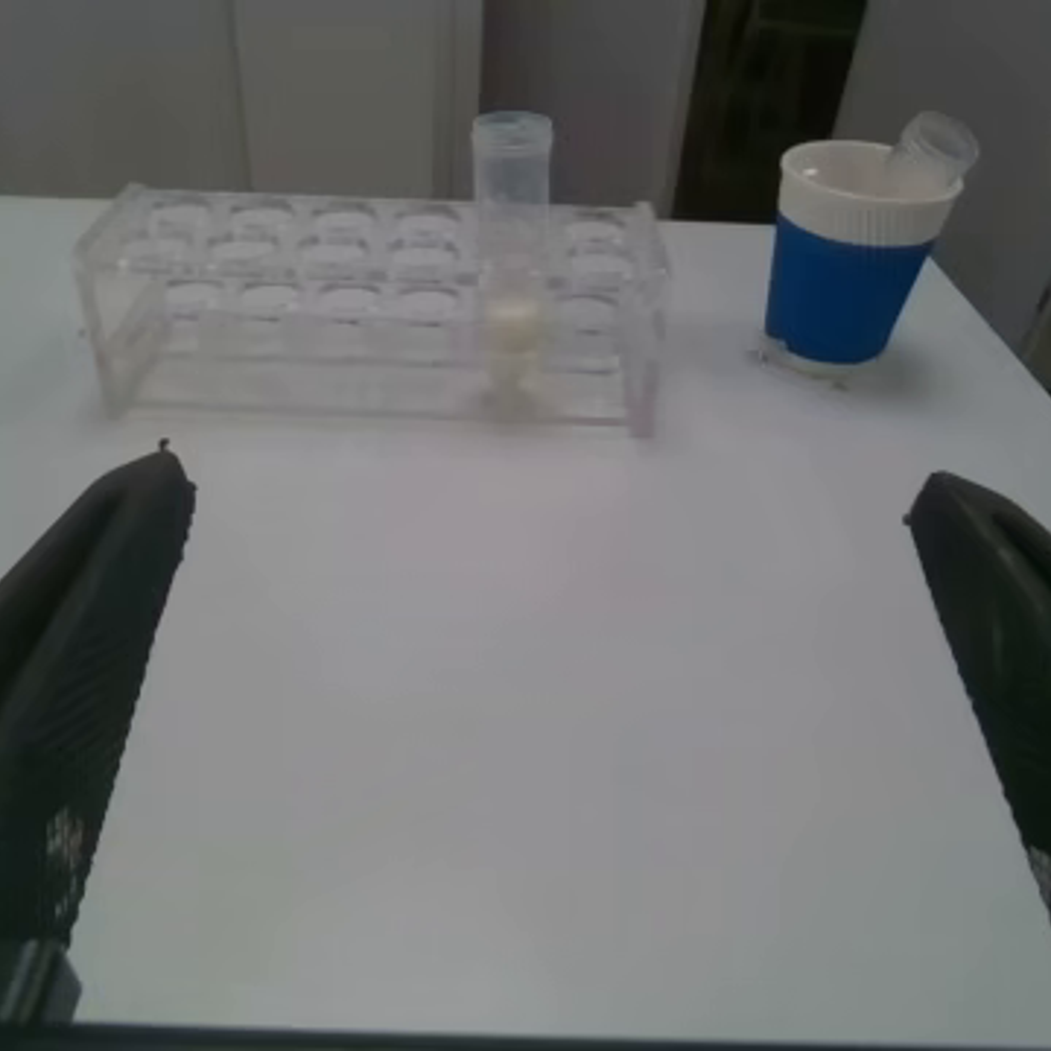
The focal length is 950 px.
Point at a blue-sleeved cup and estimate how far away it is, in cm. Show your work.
Location: (859, 217)
Endpoints: (785, 360), (883, 148)
Size in the image = sqrt((883 - 785)^2 + (360 - 148)^2) = 234 px
True size ≈ 10.5 cm
Distance from the camera = focal length * true size / size in the image = 950 * 10.5 / 234 = 42.6 cm
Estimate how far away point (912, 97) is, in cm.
140.2
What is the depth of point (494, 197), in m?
0.374
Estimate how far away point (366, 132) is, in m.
1.134
